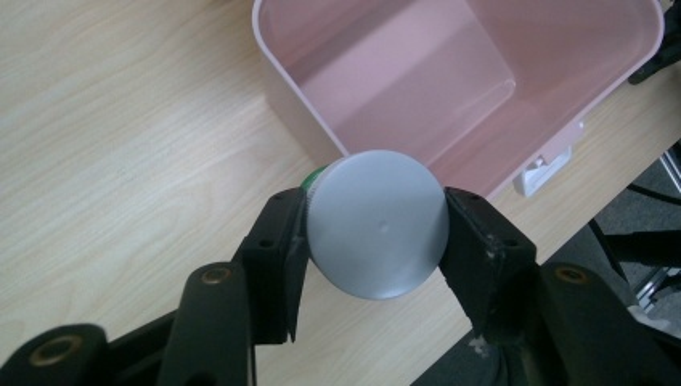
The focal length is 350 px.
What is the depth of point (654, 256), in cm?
52.2
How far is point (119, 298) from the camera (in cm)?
26.9
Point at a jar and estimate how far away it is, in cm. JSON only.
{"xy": [378, 224], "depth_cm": 9.3}
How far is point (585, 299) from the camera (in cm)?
6.1
